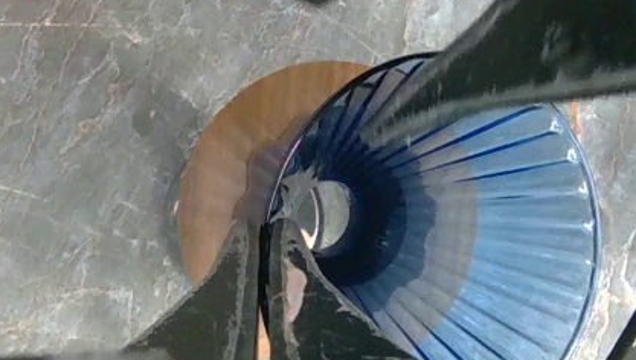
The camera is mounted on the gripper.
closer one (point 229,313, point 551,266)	point 229,313
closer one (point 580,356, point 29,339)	point 29,339
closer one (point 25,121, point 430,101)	point 430,101
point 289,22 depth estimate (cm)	36
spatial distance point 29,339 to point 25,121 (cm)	11
